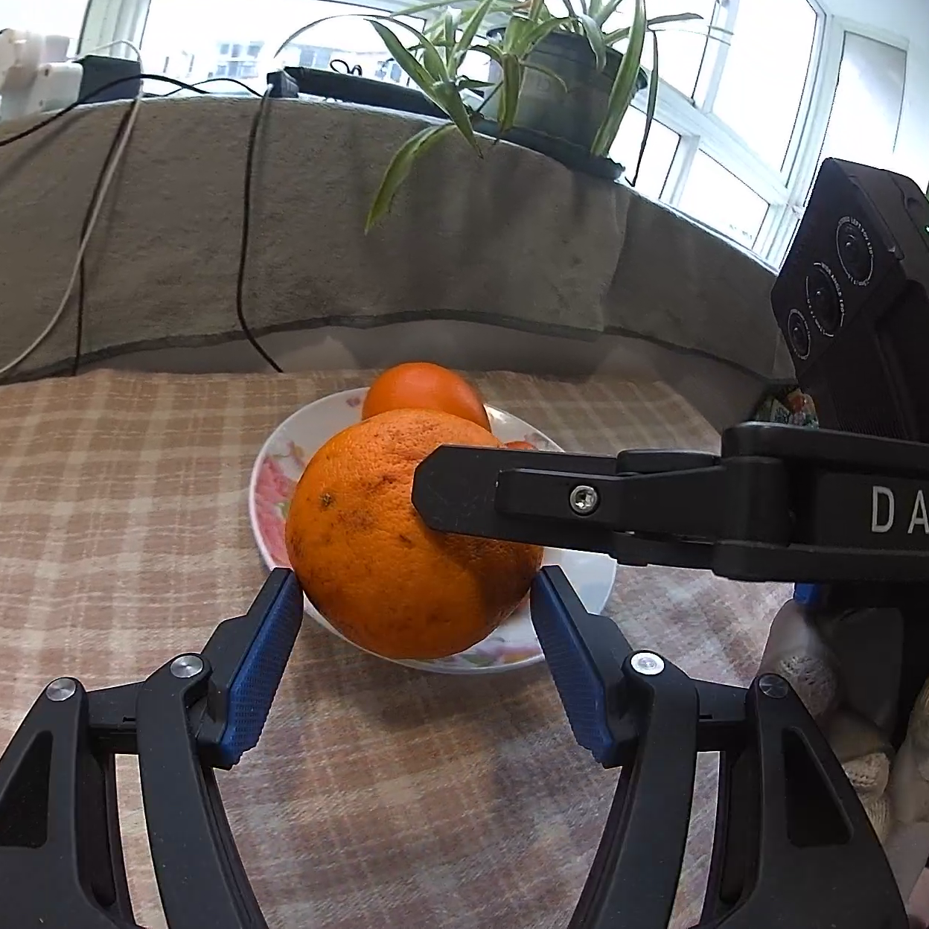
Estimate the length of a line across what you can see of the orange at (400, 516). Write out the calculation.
Real size ≈ 6.6 cm
Edges: (363, 421), (453, 653)
Size in pixels = sqrt((453 - 363)^2 + (653 - 421)^2) = 249 px
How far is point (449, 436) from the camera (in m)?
0.12
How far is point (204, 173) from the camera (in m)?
0.23
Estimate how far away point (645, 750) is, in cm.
5.2
